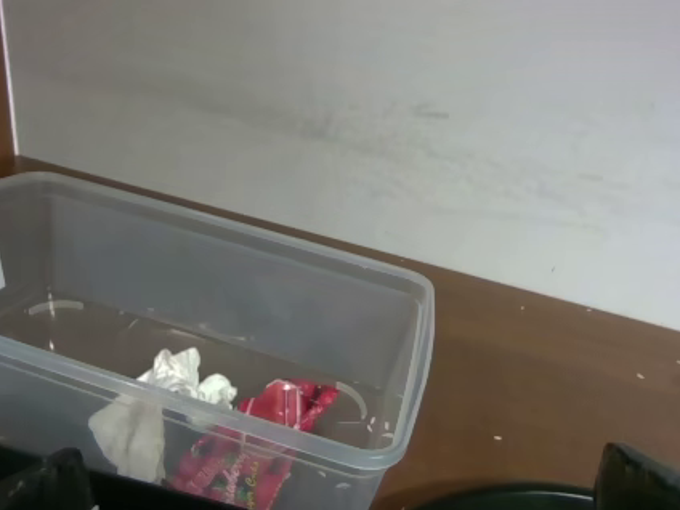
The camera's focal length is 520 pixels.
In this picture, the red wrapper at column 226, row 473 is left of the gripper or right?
left
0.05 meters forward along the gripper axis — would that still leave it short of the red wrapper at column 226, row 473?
yes
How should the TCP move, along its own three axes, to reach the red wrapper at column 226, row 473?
left 0.054 meters; down 0.106 meters; forward 0.103 meters
